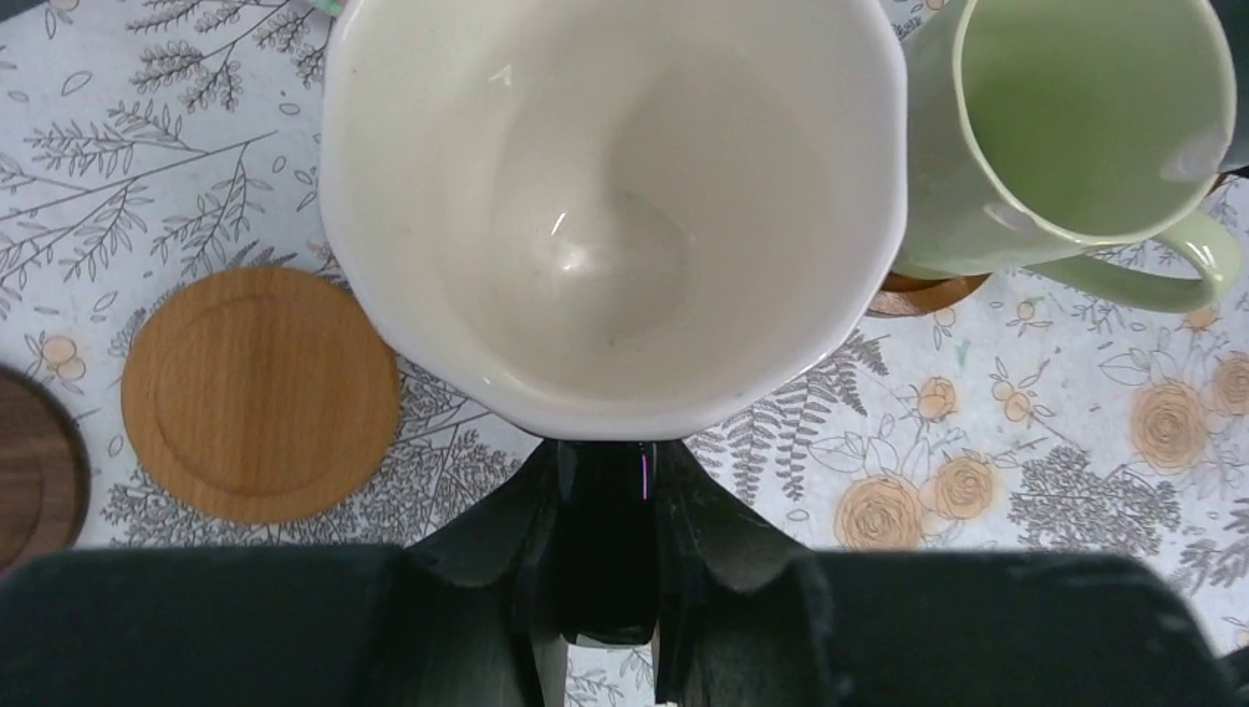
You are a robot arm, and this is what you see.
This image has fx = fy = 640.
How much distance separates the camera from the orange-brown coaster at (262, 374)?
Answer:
It's roughly 22.0 cm from the lens.
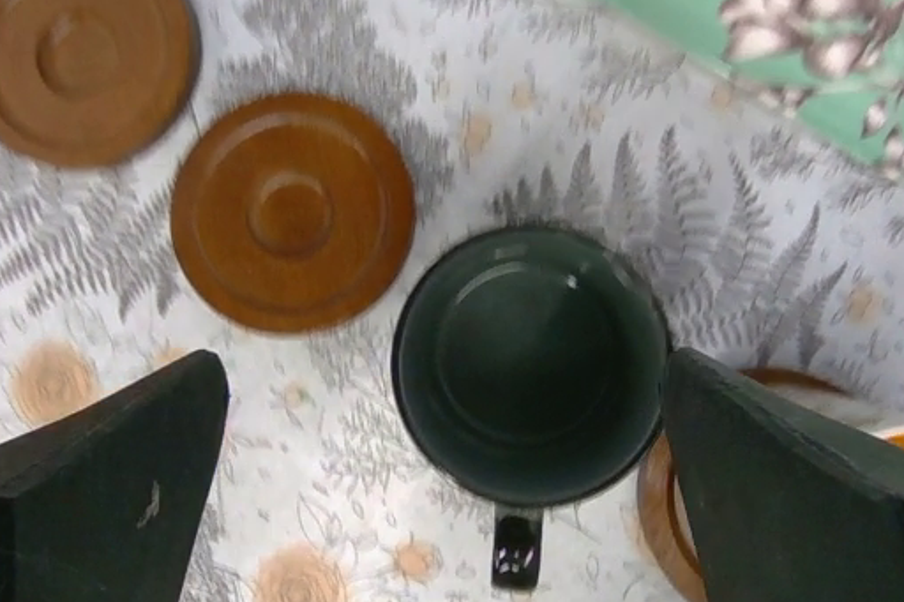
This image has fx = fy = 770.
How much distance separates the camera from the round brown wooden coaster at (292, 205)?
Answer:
It's roughly 34.2 cm from the lens.
